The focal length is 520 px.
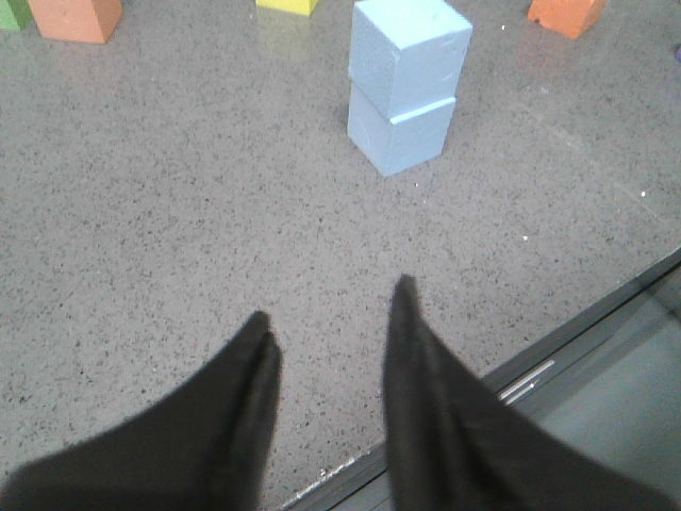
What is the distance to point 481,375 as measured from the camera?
0.329 metres

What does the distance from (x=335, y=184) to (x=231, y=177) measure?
84 mm

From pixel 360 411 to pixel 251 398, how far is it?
0.240 meters

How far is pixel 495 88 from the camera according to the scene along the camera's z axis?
0.508 meters

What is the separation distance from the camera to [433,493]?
80 mm

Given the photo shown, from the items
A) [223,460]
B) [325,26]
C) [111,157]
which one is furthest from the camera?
[325,26]

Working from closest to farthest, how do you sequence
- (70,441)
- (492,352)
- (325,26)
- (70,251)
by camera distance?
(70,441), (492,352), (70,251), (325,26)

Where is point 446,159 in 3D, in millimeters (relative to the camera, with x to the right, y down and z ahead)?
(90, -62, 445)

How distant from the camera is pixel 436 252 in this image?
1.262 feet

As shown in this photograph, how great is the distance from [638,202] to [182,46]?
0.443 metres

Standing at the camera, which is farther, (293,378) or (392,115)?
(392,115)

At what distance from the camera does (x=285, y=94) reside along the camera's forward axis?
19.21 inches

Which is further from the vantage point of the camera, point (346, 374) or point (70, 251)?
point (70, 251)

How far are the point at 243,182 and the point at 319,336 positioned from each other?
5.84 inches

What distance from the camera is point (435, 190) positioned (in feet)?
1.385

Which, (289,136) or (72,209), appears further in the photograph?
(289,136)

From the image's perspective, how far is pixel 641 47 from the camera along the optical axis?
56.3 cm

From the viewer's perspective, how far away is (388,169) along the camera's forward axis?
0.422 m

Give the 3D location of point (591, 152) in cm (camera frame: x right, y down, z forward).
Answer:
(21.8, -6.9, 45.8)

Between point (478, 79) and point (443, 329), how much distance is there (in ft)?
0.924

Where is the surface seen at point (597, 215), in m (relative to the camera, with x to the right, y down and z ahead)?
(0.202, -0.013, 0.414)

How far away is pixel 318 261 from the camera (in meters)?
0.375

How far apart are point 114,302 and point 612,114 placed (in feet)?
1.497
